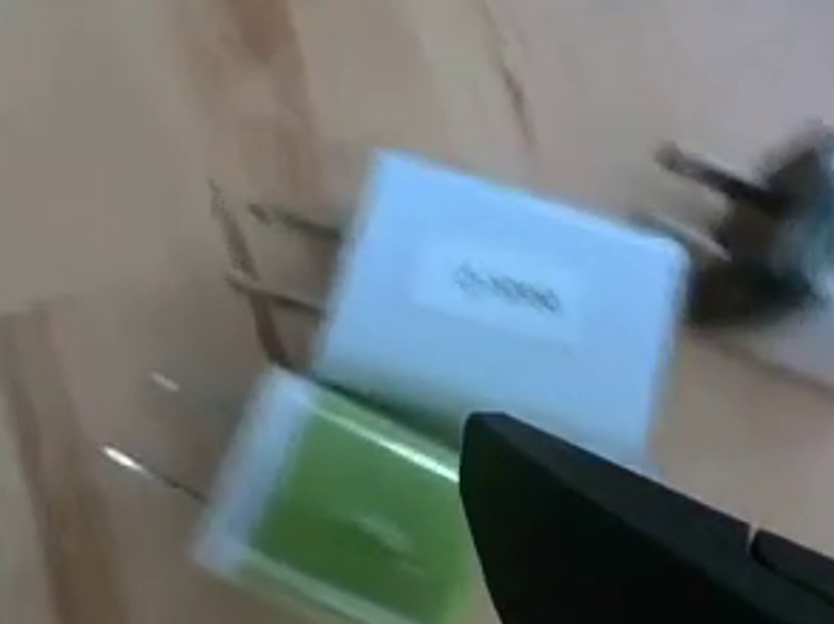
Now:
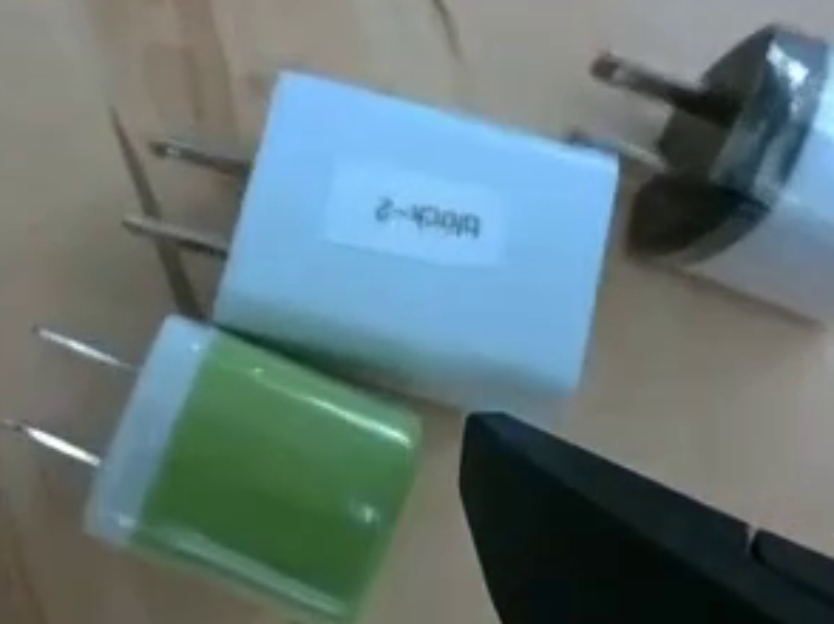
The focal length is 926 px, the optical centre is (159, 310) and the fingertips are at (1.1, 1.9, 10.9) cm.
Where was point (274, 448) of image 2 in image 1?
[368, 494]
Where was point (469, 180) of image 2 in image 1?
[547, 257]
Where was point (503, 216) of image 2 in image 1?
[577, 291]
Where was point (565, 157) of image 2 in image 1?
[635, 242]
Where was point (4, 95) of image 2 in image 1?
[109, 153]
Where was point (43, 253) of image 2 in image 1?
[140, 300]
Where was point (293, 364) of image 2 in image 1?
[385, 417]
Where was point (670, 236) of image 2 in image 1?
[727, 316]
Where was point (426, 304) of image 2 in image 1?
[506, 368]
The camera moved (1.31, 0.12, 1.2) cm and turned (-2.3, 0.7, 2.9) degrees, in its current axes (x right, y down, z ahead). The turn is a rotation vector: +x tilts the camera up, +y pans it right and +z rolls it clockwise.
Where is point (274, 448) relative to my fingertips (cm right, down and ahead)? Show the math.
Same point in image 1: (368, 494)
Lens distortion: small
Without the rotation = (368, 494) rotated by (2.3, -0.7, -2.9) degrees = (363, 445)
Disparity in x = 363 - 274 = 89 px
Pixels from centre = 363 - 159 = 204 px
Depth = (focal length * move right - pixels from centre * move ahead) / disparity = (926 * 1.31 - 204 * 1.2) / 89 = (1213.06 - 244.8) / 89 = 968.26 / 89 = 10.9 cm
Right of the camera = (x - centre x) * depth / focal length = (274 - 159) * 10.9 / 926 = 1.4 cm
Down from the camera = (y - centre y) * depth / focal length = (448 - 310) * 10.9 / 926 = 1.6 cm
Offset = (right, down, depth) - fingertips = (1.4, 1.6, 10.9) - (1.1, 1.9, 10.9) = (0.3, -0.3, 0.0) cm
Between the fingers? yes
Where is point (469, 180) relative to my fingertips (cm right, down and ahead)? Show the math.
Same point in image 1: (547, 257)
Lens distortion: small
Without the rotation = (547, 257) rotated by (2.3, -0.7, -2.9) degrees = (531, 201)
Disparity in x = 531 - 469 = 62 px
Pixels from centre = 531 - 159 = 372 px
Depth = (focal length * move right - pixels from centre * move ahead) / disparity = (926 * 1.31 - 372 * 1.2) / 62 = (1213.06 - 446.4) / 62 = 766.66 / 62 = 12.4 cm
Right of the camera = (x - centre x) * depth / focal length = (469 - 159) * 12.4 / 926 = 4.2 cm
Down from the camera = (y - centre y) * depth / focal length = (180 - 310) * 12.4 / 926 = -1.7 cm
Offset = (right, down, depth) - fingertips = (4.2, -1.7, 12.4) - (1.1, 1.9, 10.9) = (3.1, -3.6, 1.5) cm
Between the fingers? no
